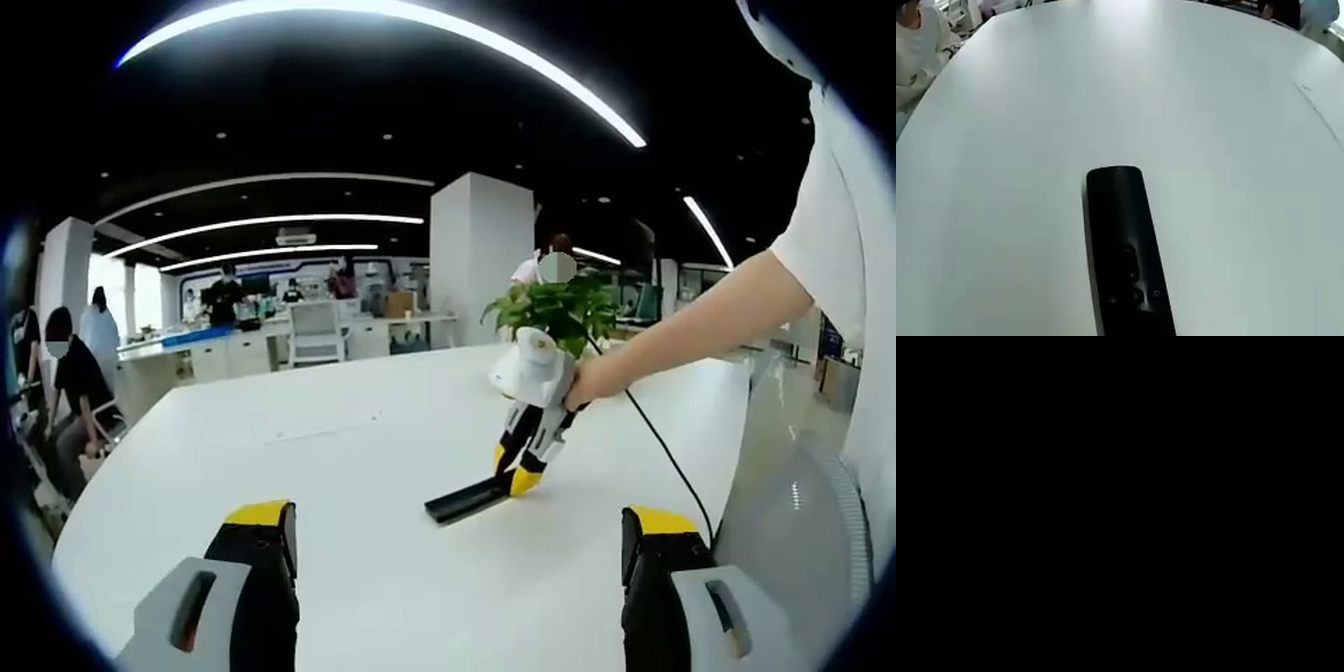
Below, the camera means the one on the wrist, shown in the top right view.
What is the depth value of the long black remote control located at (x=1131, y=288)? Close to 10.9 cm.
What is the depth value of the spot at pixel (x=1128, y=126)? Close to 20.6 cm.
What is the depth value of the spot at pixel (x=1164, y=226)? Close to 15.0 cm.
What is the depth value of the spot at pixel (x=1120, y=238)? Close to 12.7 cm.
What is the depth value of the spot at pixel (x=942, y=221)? Close to 15.2 cm.
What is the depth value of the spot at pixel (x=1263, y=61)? Close to 33.4 cm.
